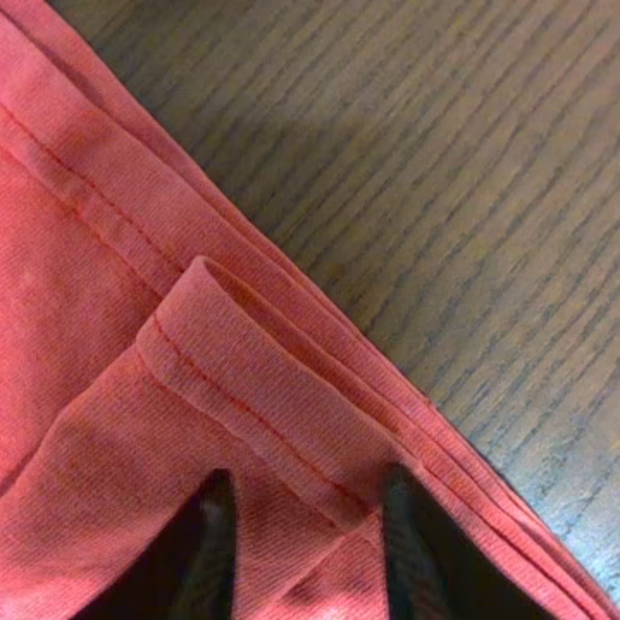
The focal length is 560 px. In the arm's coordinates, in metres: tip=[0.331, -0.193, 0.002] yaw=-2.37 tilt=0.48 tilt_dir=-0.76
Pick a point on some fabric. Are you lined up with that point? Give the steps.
Fabric: pixel (52, 343)
Spot straight below the gripper: (305, 497)
Offset right in the picture ≈ -0.051 m
Offset up in the picture ≈ 0.028 m
Picture right, in the arm's axes = (cos(yaw), sin(yaw)) = (cos(-2.37), sin(-2.37)) = (-0.717, -0.697)
Picture up, in the arm's axes = (-sin(yaw), cos(yaw)) = (0.697, -0.717)
Move = offset right * picture right + offset up * picture up = -0.051 * (-0.717, -0.697) + 0.028 * (0.697, -0.717) = (0.056, 0.015) m
Goal = tip + move = (0.331, -0.193) + (0.056, 0.015) = (0.387, -0.178) m
Distance to move = sqrt(0.056^2 + 0.015^2) = 0.058 m
Lined up (within 0.02 m)? 0.058 >= 0.02, so no
